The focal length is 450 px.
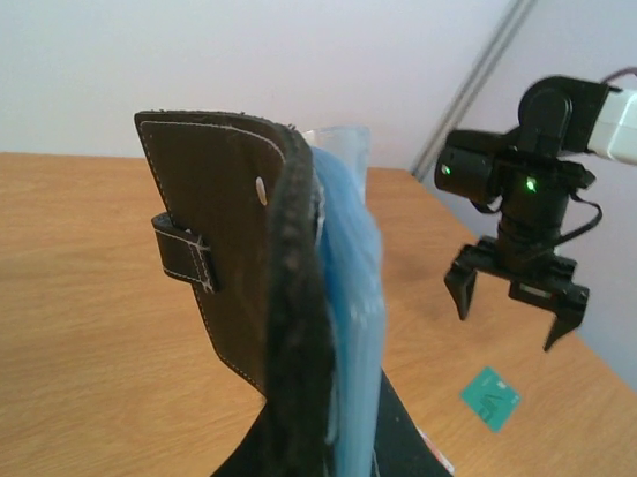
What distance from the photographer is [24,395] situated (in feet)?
1.09

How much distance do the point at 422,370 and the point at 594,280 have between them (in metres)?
0.40

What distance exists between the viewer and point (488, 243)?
0.49 m

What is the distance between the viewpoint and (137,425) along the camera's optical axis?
1.139ft

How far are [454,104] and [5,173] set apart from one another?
75.1 centimetres

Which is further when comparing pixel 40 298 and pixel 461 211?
pixel 461 211

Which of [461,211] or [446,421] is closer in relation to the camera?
[446,421]

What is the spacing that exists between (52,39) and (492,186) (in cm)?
47.4

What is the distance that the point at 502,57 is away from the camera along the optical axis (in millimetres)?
815

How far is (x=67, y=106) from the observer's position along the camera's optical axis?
527mm

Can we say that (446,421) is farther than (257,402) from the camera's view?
Yes

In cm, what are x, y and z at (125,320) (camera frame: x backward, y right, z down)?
(-41.1, -17.4, 7.4)

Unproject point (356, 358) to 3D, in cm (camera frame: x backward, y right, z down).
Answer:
(-7.0, 0.6, 1.9)

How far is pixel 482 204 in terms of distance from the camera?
0.45 meters

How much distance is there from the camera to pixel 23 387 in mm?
336

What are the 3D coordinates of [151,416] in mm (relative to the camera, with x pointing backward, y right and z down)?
(-356, -130, 138)

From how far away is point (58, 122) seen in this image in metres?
0.54

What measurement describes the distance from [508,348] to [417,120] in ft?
1.53

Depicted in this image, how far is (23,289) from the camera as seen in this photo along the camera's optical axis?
39.5cm

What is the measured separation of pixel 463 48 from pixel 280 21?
1.246ft

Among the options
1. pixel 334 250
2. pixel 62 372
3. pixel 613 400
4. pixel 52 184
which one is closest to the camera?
pixel 334 250

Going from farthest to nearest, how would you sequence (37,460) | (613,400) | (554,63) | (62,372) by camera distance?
(554,63)
(613,400)
(62,372)
(37,460)

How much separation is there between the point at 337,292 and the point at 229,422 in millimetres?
344
